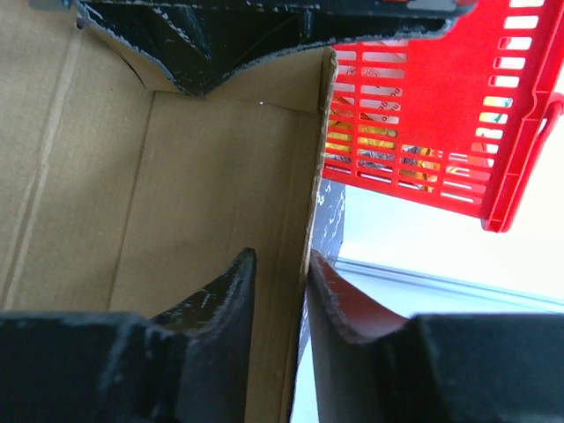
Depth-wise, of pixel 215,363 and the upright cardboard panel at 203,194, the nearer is pixel 215,363.
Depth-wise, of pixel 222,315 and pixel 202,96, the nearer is pixel 222,315.
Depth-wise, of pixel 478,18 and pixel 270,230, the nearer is pixel 270,230.
